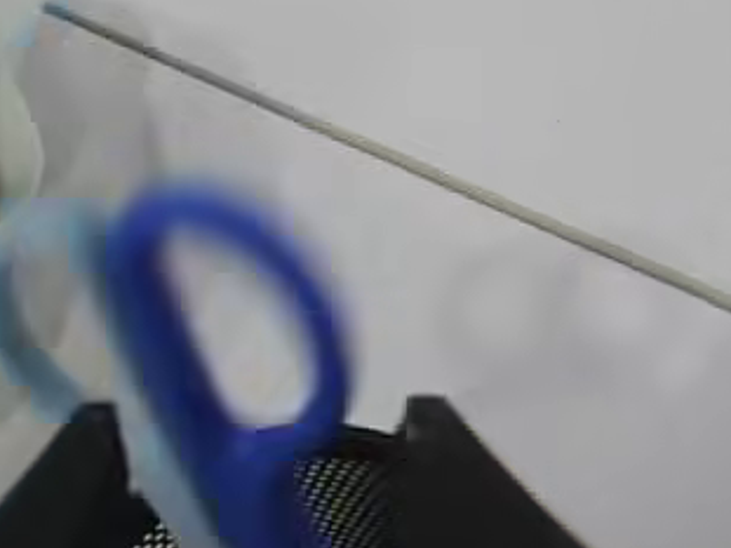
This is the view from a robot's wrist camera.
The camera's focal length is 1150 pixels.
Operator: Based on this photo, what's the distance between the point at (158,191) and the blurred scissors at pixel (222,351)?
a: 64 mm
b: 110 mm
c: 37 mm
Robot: a: 64 mm
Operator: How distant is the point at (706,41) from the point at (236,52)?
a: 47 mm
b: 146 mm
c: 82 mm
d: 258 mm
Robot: b: 146 mm
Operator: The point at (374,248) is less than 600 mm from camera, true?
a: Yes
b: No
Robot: a: Yes
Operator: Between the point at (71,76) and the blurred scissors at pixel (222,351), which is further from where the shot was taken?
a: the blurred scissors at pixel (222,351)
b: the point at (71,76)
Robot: b: the point at (71,76)
